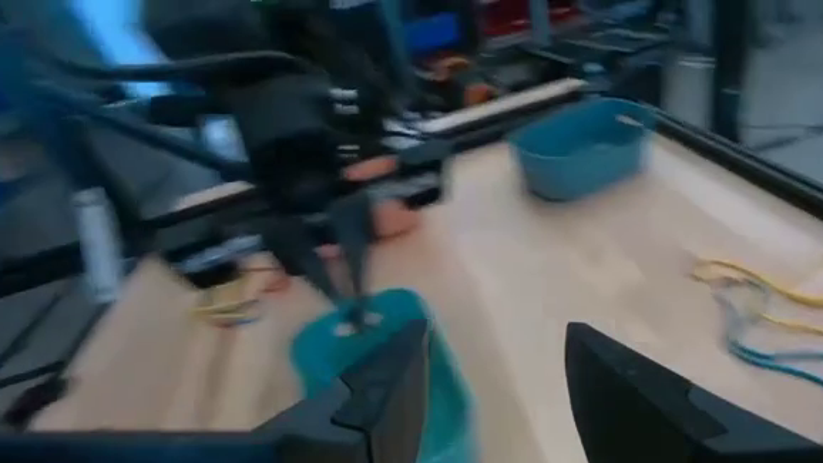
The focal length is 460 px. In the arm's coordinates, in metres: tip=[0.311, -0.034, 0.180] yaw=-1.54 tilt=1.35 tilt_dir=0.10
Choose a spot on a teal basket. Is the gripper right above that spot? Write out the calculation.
Teal basket: pixel (323, 351)
Spot straight below the gripper: below the picture
Error right in the picture ≈ -0.155 m
Error up in the picture ≈ 0.173 m
Picture right, in the arm's axes = (cos(yaw), sin(yaw)) = (cos(-1.54), sin(-1.54)) = (0.031, -1.000)
Picture up, in the arm's axes = (-sin(yaw), cos(yaw)) = (1.000, 0.031)
Move = error right × picture right + error up × picture up = -0.155 × (0.031, -1.000) + 0.173 × (1.000, 0.031) = (0.168, 0.160) m
New position = tip + move = (0.311, -0.034) + (0.168, 0.160) = (0.479, 0.126) m
Length of the move = √(0.168² + 0.160²) = 0.232 m
Lined up (within 0.02 m)? 0.232 ≥ 0.02, so no
